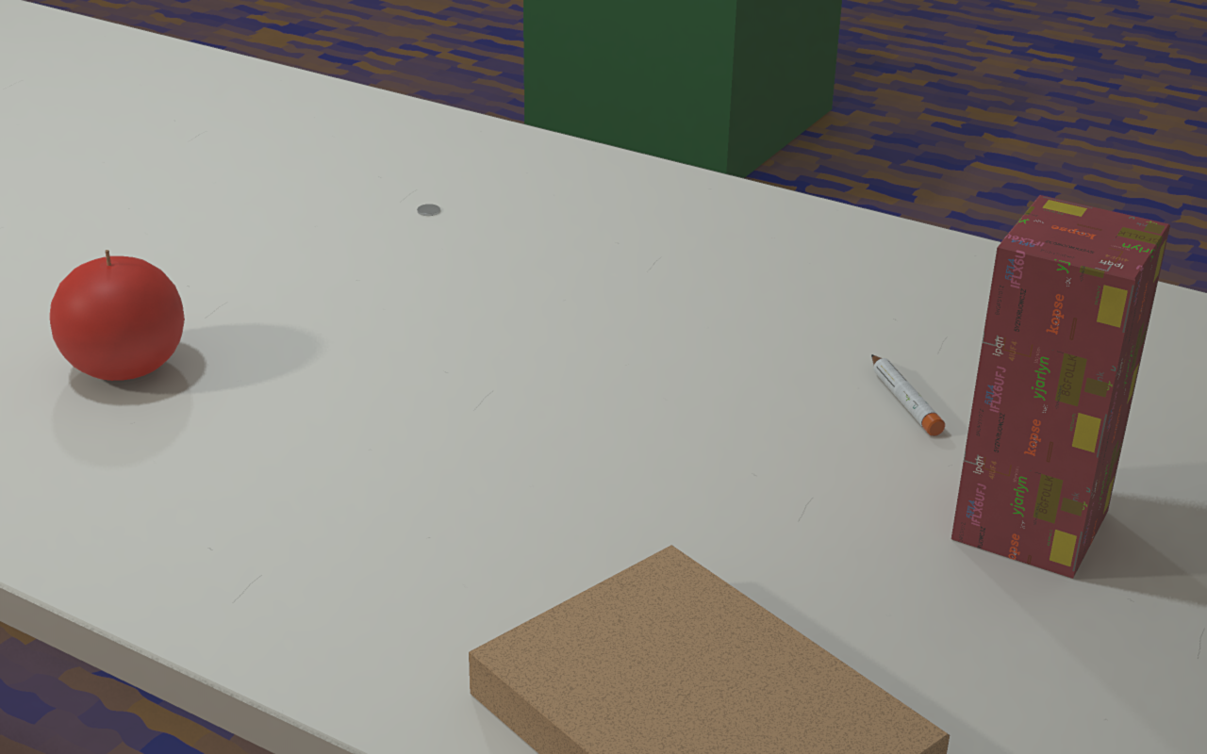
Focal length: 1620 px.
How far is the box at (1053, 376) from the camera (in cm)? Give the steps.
Real size ≈ 19.9 cm
Edges: (1013, 559), (1090, 207)
Size in pixels = √((1090 - 1013)² + (559 - 207)²) = 360 px
Depth = focal length × real size / size in pixels = 1620 × 19.9 / 360 = 89.5 cm
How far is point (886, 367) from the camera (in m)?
1.062
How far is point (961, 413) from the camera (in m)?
1.037
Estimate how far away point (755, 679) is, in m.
0.776
